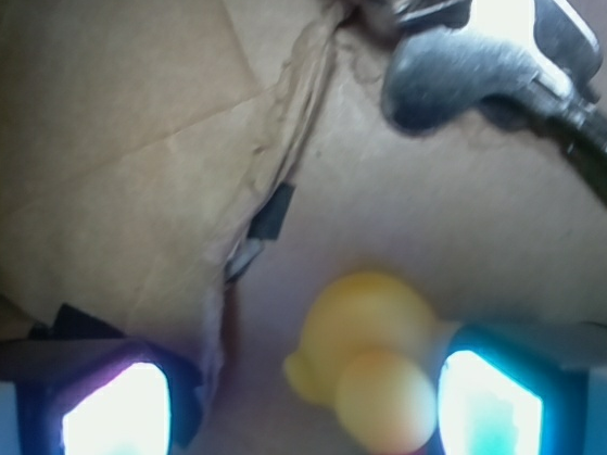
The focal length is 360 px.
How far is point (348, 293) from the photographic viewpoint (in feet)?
0.251

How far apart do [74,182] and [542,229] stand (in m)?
0.108

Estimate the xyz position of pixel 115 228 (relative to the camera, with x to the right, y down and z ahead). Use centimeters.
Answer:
(-4.6, 0.0, 8.5)

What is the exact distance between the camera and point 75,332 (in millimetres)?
89

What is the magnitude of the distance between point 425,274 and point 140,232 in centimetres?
6.6

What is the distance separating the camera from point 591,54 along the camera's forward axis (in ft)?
0.207

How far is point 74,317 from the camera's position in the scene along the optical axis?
8.9cm

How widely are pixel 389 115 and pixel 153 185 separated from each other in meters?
0.055

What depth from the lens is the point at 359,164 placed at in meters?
0.078

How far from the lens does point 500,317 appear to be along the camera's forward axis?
0.253 feet

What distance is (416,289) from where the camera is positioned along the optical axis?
7.9 centimetres

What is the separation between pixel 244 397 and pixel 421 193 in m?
0.065

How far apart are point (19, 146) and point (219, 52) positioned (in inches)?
2.38

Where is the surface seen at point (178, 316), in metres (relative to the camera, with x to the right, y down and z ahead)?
(-0.030, 0.022, 0.085)

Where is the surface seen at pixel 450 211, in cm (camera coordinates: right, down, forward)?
(3.1, -0.3, 7.6)

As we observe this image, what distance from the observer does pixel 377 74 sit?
0.074 meters

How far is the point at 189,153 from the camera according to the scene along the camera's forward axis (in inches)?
3.18

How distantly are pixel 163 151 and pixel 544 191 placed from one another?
83 millimetres
